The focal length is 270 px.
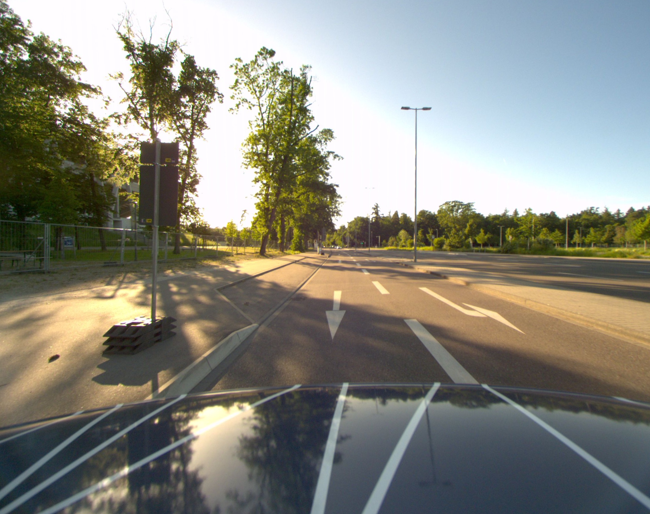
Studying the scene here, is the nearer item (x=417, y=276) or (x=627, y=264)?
(x=417, y=276)

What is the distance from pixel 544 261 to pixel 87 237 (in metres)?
66.9

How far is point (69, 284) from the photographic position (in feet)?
32.8

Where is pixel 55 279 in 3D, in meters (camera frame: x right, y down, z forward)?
(-10.04, 0.80, 11.07)

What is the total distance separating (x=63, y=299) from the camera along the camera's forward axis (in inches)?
306

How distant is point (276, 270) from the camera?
1713cm

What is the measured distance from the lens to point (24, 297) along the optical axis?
7871mm

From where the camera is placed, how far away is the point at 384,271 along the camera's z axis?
15970 millimetres

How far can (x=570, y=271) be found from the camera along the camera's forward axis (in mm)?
13291

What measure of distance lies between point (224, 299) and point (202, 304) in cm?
117

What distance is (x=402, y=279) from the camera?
12231 millimetres

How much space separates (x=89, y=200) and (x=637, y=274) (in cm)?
4065

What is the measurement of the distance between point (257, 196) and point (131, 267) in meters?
18.4

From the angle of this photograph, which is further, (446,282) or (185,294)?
(446,282)

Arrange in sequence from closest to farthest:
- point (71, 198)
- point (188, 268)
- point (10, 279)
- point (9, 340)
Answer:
1. point (9, 340)
2. point (10, 279)
3. point (188, 268)
4. point (71, 198)

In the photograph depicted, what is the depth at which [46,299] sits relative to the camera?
7.80 metres

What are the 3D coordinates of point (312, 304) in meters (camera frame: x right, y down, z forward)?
(-0.34, 1.40, 8.18)

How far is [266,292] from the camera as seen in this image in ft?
32.6

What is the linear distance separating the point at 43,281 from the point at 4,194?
15.3 metres

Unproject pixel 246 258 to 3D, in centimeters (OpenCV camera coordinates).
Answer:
(-728, 13, 2626)

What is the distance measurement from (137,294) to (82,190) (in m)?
24.1

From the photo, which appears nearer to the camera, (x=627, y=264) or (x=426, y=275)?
(x=426, y=275)

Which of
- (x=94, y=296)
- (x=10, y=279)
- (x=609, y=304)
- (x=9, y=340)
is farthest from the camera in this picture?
(x=10, y=279)
